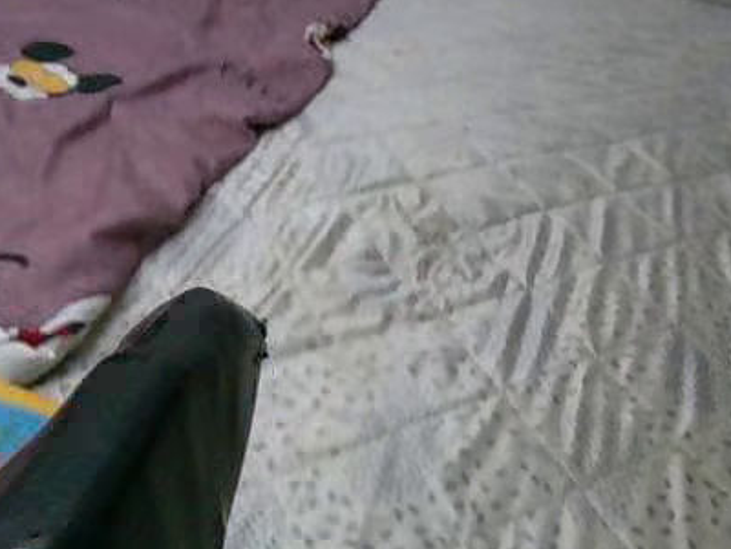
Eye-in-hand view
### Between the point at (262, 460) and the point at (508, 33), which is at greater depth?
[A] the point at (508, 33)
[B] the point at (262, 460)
A

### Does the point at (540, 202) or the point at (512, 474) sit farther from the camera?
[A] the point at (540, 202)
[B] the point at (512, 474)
A

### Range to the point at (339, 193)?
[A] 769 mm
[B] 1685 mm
A

